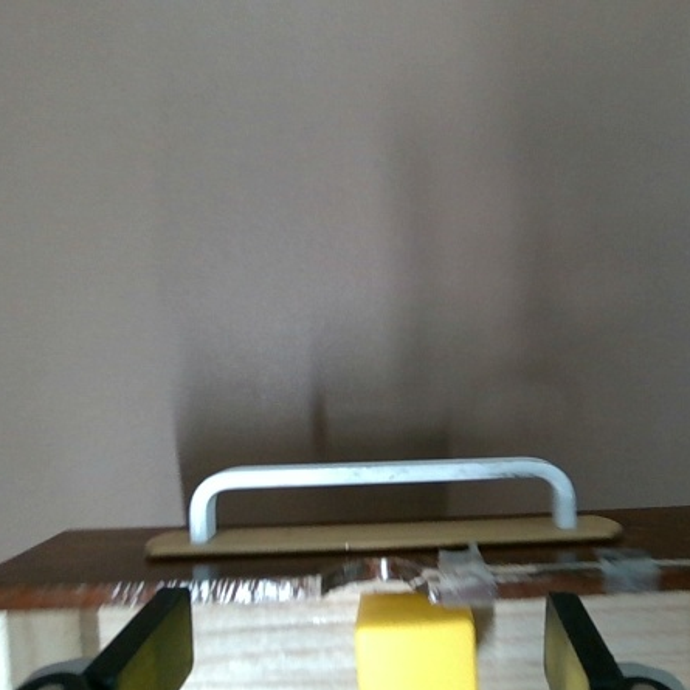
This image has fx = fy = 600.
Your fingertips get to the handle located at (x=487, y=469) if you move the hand 5 cm right, 1 cm up and 10 cm forward.
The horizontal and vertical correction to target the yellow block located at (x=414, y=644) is 1 cm right and 6 cm down.
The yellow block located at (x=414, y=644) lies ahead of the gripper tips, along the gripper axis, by 8 cm.
